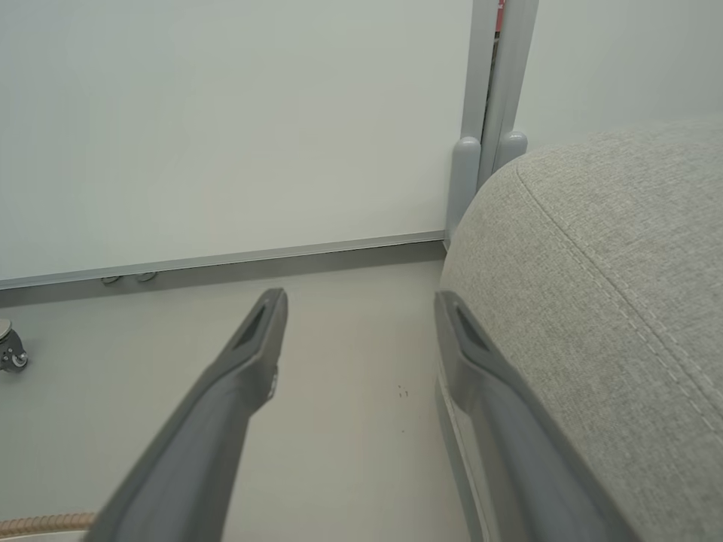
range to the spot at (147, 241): 58.4 centimeters.
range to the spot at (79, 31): 39.6 centimeters.
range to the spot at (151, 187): 52.7 centimeters.
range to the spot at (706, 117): 26.1 centimeters.
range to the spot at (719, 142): 22.1 centimeters.
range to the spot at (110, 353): 57.2 centimeters.
